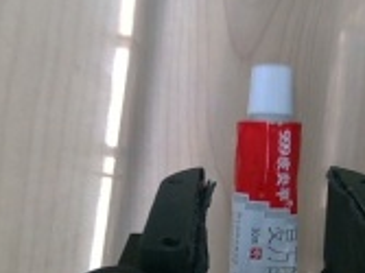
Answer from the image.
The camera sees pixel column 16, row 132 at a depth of 176 millimetres.
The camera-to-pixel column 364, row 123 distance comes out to 171 millimetres.
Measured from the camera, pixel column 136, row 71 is 176 millimetres away.
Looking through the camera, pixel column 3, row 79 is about 177 millimetres away.
